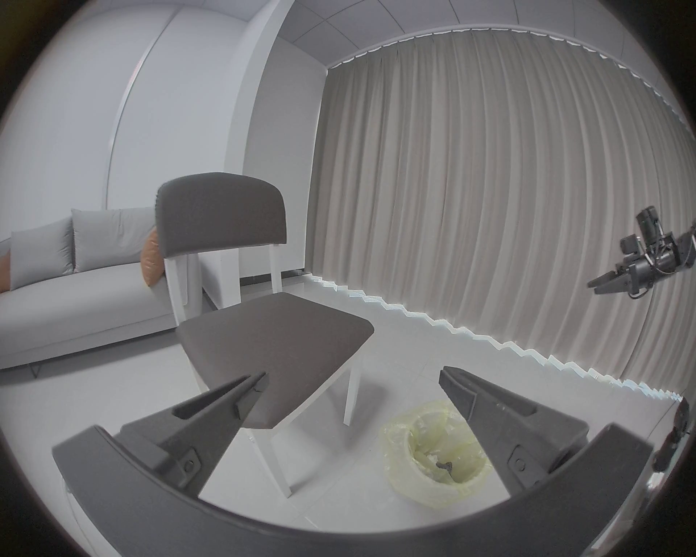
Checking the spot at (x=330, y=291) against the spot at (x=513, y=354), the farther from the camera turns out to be the spot at (x=330, y=291).
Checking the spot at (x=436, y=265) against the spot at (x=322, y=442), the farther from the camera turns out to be the spot at (x=436, y=265).
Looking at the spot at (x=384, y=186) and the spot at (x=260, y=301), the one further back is the spot at (x=384, y=186).
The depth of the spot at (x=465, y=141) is 1088 millimeters.
